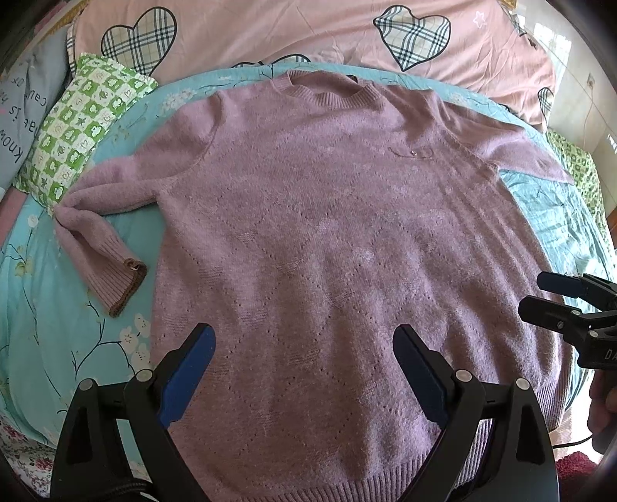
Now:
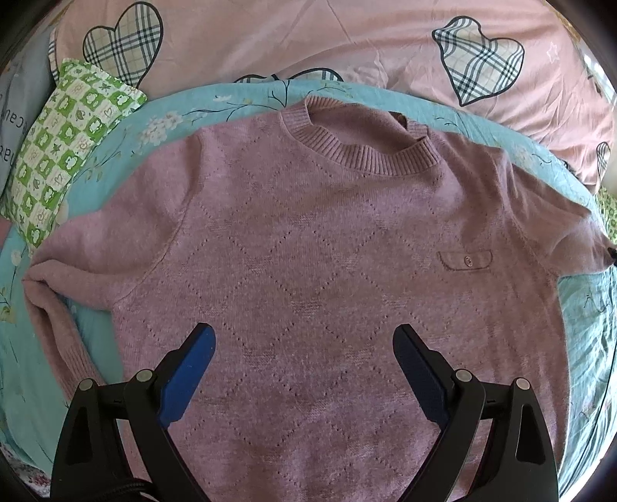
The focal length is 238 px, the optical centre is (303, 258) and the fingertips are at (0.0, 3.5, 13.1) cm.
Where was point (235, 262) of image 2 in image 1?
[254, 156]
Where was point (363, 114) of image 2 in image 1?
[327, 76]
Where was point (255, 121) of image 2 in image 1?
[254, 86]
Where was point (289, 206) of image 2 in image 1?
[285, 126]
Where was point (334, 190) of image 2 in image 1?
[313, 116]
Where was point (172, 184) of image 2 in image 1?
[202, 123]
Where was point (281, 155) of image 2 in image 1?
[276, 102]
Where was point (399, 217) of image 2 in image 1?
[357, 128]
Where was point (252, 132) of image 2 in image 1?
[253, 92]
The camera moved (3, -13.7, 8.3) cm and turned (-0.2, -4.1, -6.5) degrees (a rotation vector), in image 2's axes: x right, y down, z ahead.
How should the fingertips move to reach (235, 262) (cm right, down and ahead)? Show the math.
Same point in image 1: (254, 156)
Lens distortion: too large to triangulate
Depth ≈ 19.2 cm
Right of the camera = (x - centre x) * depth / focal length = (235 - 303) * 19.2 / 238 = -5.5 cm
Down from the camera = (y - centre y) * depth / focal length = (262 - 258) * 19.2 / 238 = 0.3 cm
Offset = (right, down, depth) - fingertips = (-5.5, 0.3, 19.2) - (0.0, 3.5, 13.1) = (-5.5, -3.2, 6.1) cm
Would closing now pinch that exact spot? no
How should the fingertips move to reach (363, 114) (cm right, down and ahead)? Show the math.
Same point in image 1: (327, 76)
Lens distortion: too large to triangulate
Depth ≈ 22.3 cm
Right of the camera ≈ 6.7 cm
Down from the camera ≈ -16.0 cm
Offset = (right, down, depth) - fingertips = (6.7, -16.0, 22.3) - (0.0, 3.5, 13.1) = (6.7, -19.5, 9.2) cm
Would closing now pinch that exact spot? no
